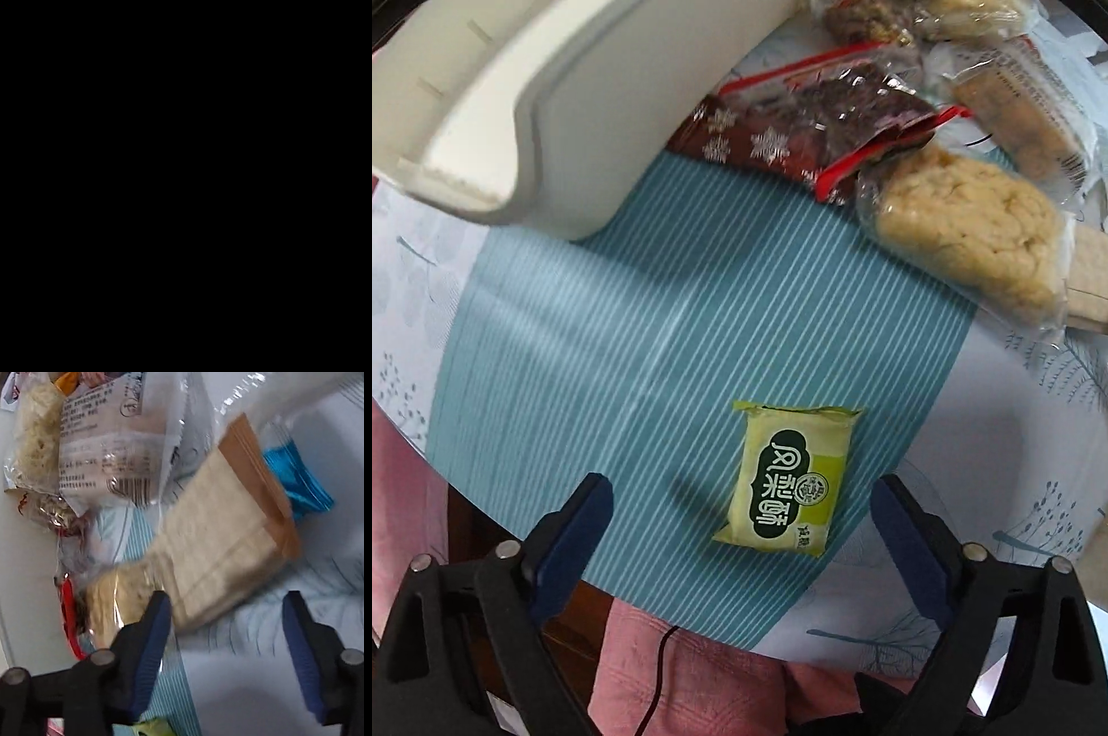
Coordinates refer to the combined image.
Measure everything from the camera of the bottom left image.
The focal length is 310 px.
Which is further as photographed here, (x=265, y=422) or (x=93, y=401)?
(x=93, y=401)

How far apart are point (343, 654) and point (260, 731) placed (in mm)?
136

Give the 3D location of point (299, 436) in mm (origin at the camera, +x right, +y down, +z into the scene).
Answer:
(57, -57, 134)

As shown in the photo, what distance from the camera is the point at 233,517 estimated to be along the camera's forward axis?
0.124m

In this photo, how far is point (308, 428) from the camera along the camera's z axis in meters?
0.130

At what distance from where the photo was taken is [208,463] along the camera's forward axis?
130mm

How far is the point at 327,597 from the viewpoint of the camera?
0.449 feet

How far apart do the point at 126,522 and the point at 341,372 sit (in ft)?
0.587

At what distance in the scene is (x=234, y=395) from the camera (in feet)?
0.414

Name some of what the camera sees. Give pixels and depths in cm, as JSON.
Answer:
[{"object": "cracker pack", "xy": [220, 534], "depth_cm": 13.2}]

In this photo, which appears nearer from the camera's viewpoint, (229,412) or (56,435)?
(229,412)

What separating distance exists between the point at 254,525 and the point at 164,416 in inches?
3.45

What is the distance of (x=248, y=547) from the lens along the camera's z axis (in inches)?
4.78

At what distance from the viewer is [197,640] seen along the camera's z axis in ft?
0.655

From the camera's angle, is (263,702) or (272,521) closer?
(272,521)

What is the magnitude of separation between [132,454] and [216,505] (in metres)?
0.064

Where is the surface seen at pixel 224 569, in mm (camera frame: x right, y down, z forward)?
(19, 7, 135)

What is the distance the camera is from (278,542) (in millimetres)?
110
